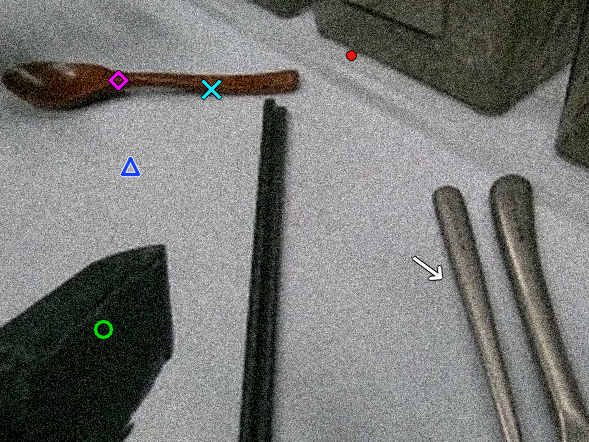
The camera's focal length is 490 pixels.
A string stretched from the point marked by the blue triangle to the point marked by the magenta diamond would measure 7.2 cm.
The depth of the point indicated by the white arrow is 18.4 cm.
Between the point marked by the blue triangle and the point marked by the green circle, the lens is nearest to the point marked by the green circle.
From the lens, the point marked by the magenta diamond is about 31.2 cm away.
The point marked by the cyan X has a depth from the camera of 29.9 cm.
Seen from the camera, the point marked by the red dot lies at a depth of 30.4 cm.
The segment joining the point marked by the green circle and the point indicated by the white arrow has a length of 14.1 cm.
